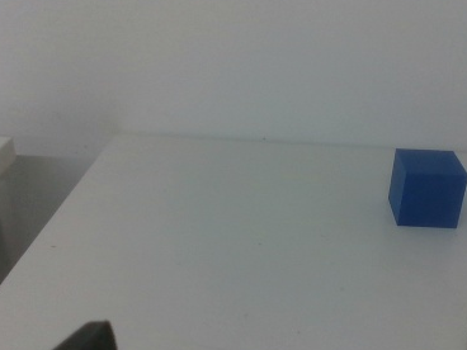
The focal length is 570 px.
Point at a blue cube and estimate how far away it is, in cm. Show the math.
Position in the image: (428, 179)
Edges: (390, 186), (465, 190)
Span in pixels = sqrt((465 - 390)**2 + (190 - 186)**2) = 75 px
Physical span ~ 6.2 cm
Distance from the camera = focal length * physical span / span in pixels = 570 * 6.2 / 75 = 47.1 cm
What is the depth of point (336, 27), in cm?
57.7
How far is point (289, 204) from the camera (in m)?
0.52
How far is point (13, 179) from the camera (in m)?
0.69
